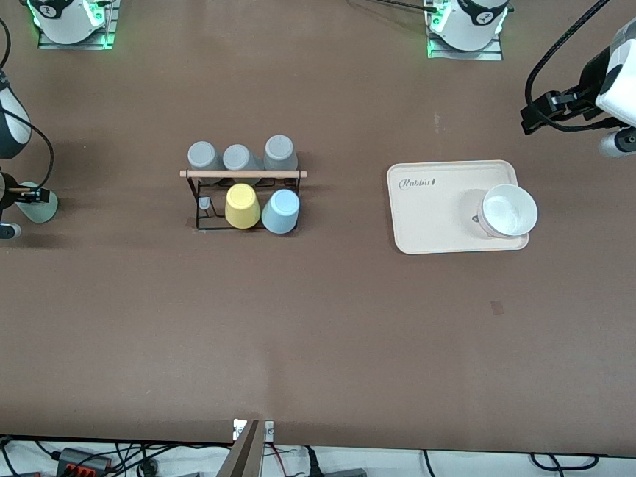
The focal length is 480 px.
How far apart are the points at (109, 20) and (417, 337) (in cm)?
111.8
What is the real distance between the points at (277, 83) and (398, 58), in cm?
32.7
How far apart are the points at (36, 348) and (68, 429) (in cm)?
18.1
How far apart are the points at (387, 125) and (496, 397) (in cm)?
65.6
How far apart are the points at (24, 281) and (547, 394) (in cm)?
114.5
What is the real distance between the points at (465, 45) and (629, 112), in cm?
84.5
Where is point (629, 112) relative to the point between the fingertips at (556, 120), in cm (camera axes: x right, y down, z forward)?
-5.2, 3.2, -20.4
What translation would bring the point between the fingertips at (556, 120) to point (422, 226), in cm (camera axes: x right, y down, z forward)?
-5.0, 16.2, 42.3
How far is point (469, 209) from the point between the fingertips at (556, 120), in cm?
45.6
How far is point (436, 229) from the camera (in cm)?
110.1
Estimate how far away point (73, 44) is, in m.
1.274
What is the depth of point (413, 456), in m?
0.958
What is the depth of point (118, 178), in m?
1.153
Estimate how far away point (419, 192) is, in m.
1.130
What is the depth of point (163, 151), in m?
1.172
